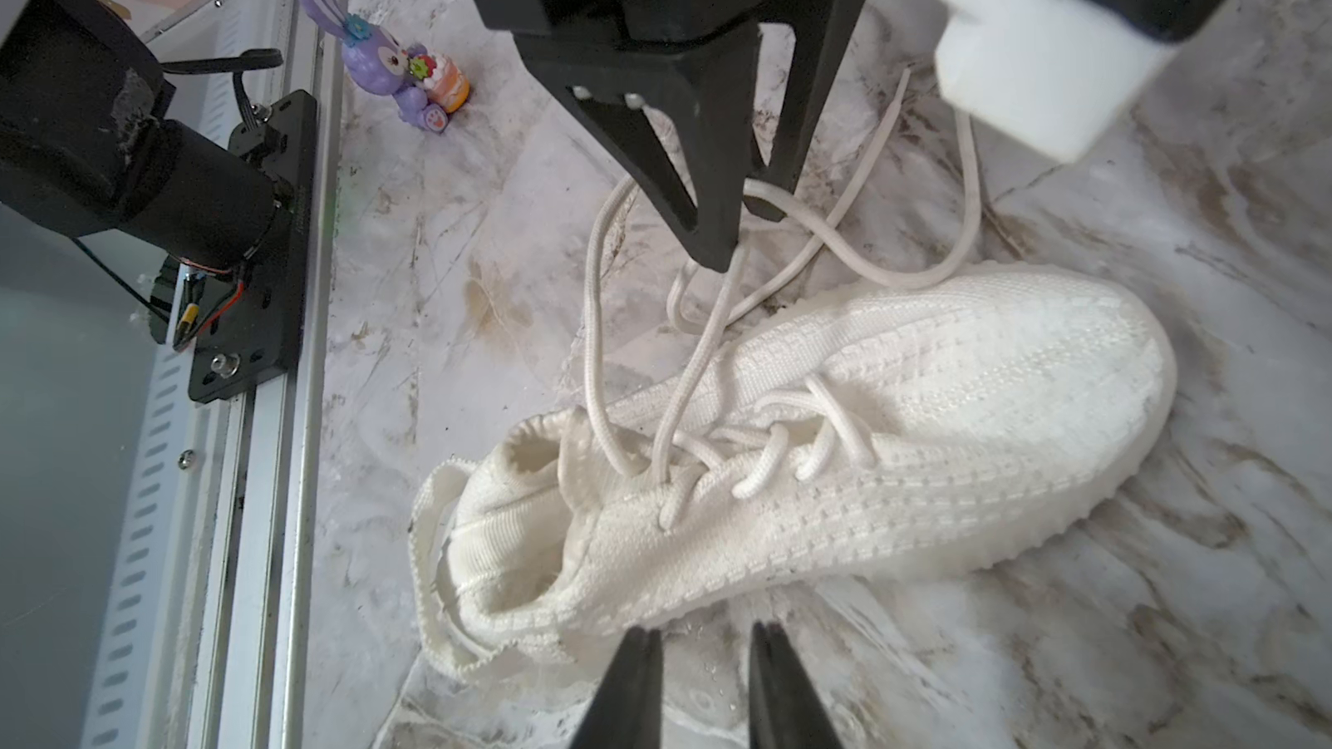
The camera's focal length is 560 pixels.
If the camera pans steadily, which direction, right or left, makes the knit shoe drop out of view soonest?

Left

One statement says the knit shoe is right of the image centre; another says it is left. Which should be rejected, the first or the second?

The second

